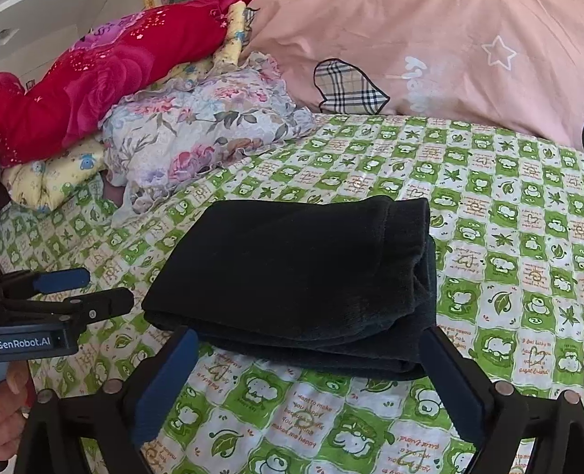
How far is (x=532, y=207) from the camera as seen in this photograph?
0.843 feet

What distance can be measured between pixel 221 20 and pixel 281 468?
2.649 feet

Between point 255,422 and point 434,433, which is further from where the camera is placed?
point 255,422

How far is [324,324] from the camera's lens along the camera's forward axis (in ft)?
0.51

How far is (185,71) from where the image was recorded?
570 millimetres

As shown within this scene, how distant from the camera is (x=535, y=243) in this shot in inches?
8.86

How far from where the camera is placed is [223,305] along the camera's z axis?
188mm

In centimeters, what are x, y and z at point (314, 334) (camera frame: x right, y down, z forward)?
(1.3, 5.7, 15.5)

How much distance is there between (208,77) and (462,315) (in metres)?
0.63

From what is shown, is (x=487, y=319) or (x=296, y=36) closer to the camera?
(x=487, y=319)

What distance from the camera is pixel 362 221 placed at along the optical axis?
19.8 centimetres

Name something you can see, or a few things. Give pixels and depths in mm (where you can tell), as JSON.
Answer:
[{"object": "pants", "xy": [302, 268], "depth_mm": 196}, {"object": "yellow pillow", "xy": [53, 173]}]

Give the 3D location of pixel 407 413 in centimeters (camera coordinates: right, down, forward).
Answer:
(7.6, 11.7, 14.6)

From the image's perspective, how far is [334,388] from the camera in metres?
0.18

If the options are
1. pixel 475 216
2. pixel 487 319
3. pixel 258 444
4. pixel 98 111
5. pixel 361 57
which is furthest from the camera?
pixel 361 57

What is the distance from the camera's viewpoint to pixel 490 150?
0.33 metres

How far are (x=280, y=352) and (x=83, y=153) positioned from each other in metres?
0.50

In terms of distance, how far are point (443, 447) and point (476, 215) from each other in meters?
0.26
